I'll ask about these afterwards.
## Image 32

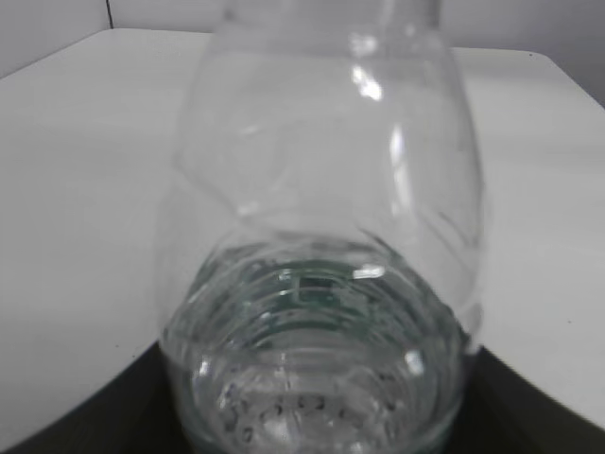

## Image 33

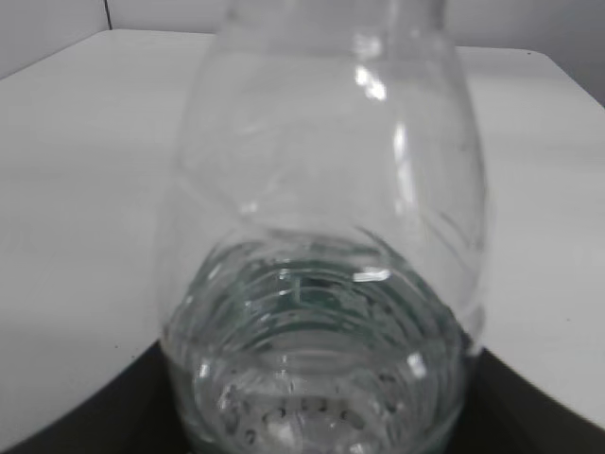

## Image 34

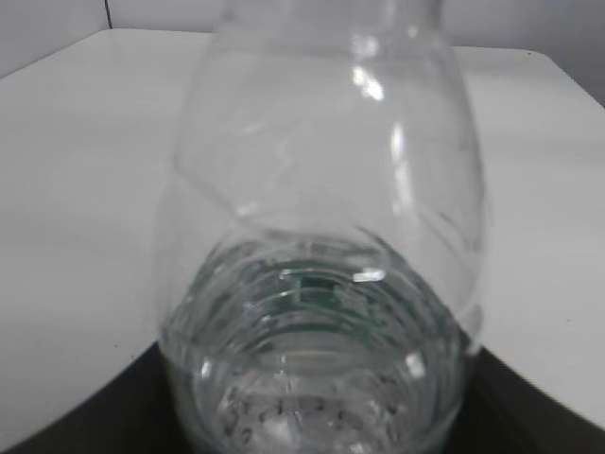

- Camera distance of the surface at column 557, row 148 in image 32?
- 15.2 inches
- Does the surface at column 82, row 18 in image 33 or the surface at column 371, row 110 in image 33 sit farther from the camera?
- the surface at column 82, row 18 in image 33
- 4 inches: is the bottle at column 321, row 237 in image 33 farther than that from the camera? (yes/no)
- yes
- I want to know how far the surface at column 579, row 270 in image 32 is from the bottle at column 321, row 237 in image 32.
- 5.6 inches
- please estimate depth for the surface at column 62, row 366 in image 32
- 7.8 inches
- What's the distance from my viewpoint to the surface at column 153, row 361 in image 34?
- 3.7 inches
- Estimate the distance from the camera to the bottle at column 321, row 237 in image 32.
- 11.0 inches
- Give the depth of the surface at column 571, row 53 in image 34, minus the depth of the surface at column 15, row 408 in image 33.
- 17.8 inches
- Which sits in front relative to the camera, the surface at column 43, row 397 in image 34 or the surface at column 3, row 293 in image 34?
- the surface at column 43, row 397 in image 34
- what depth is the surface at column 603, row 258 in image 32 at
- 10.4 inches
